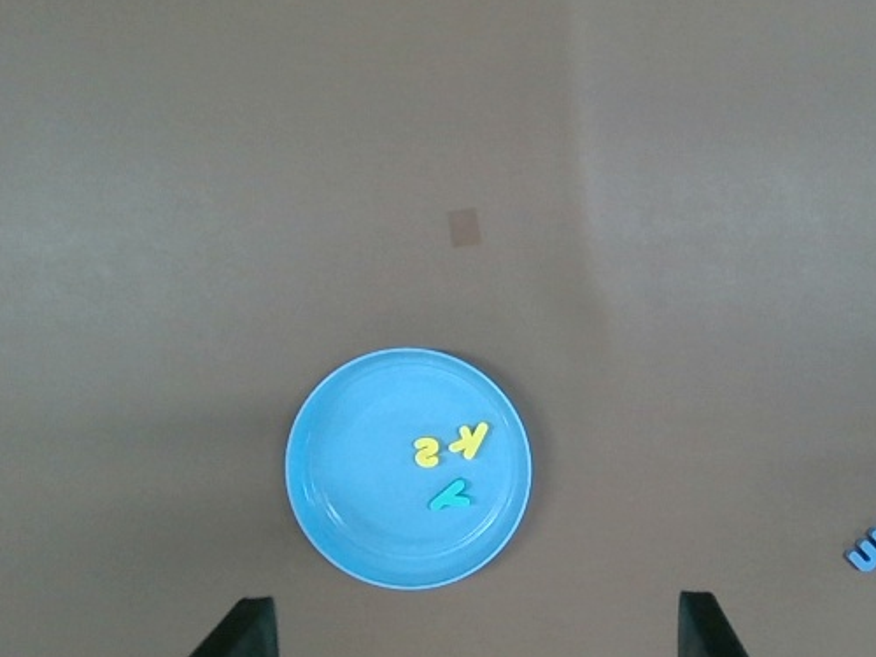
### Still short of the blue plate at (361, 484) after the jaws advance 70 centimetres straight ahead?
no

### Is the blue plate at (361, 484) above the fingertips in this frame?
yes

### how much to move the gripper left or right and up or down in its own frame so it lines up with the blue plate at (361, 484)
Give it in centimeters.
left by 12.5 / down by 8.4

